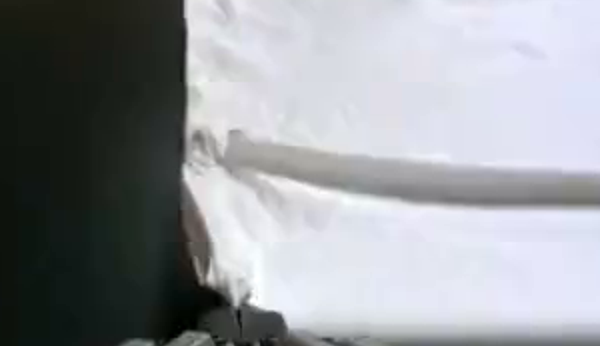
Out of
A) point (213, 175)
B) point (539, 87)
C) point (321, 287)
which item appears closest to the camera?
point (321, 287)

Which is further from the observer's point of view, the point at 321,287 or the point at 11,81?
the point at 11,81

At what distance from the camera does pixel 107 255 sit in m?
0.28

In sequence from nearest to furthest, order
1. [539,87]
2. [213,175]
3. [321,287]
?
[321,287]
[213,175]
[539,87]

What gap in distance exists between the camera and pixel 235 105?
1.149 feet

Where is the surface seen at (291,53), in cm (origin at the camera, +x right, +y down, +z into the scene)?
(-0.6, -7.2, 40.0)

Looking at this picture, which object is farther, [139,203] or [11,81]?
[11,81]

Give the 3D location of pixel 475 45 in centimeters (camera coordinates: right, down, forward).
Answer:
(10.5, -7.8, 41.9)

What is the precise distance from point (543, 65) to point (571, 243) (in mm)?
154

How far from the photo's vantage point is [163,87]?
1.279ft

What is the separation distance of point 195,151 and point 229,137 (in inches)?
0.71

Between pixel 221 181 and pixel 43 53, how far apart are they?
0.20 meters

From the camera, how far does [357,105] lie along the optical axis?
35.4cm

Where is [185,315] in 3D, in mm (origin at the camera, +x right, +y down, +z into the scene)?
(-46, 56, 257)

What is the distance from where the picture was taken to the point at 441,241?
0.902 ft

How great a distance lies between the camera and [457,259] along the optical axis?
268 millimetres

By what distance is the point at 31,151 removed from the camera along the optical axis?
0.34m

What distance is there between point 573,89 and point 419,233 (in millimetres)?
158

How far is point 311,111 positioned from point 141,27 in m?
0.17

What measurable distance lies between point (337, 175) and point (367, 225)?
0.108 ft

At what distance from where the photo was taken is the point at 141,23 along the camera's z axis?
455 mm

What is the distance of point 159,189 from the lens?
0.32 metres

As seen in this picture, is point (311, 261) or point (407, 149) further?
point (407, 149)
